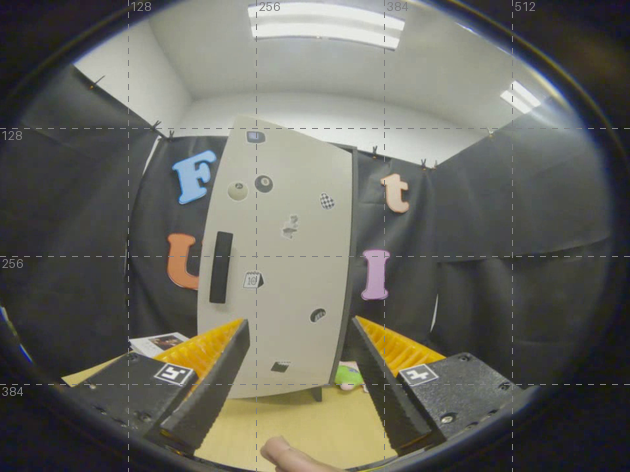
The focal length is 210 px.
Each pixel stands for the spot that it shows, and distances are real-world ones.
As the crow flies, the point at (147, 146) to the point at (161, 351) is 1287 mm.
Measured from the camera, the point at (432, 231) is 1107 mm away.
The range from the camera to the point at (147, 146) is 871 mm.
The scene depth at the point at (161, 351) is 471 mm.
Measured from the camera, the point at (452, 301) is 880 mm away.
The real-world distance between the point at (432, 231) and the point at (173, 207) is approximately 1473 mm.
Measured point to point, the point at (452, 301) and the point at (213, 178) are 1491 mm apart.
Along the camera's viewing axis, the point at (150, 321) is 786 mm out.
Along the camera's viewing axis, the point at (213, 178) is 1018 mm out.
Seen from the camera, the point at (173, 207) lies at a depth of 958 mm.
